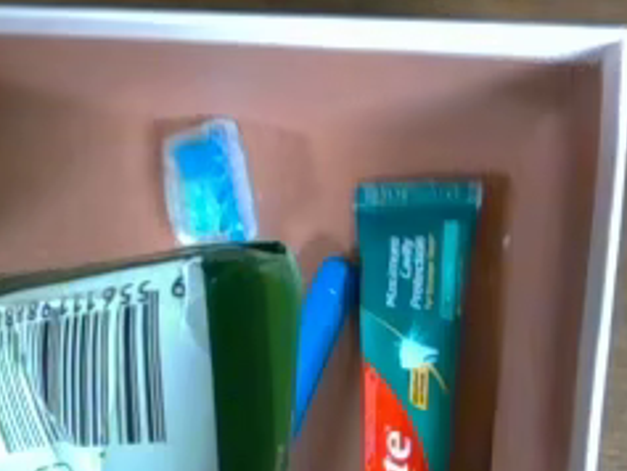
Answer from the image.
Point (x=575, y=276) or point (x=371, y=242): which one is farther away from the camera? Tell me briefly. It's point (x=371, y=242).
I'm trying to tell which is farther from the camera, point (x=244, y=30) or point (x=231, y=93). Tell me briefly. Point (x=231, y=93) is further.
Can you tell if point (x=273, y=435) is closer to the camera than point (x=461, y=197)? Yes.
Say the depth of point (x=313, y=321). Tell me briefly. It's roughly 25.1 cm from the lens.
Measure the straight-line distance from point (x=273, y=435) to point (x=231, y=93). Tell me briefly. Roughly 15.8 cm in a straight line.
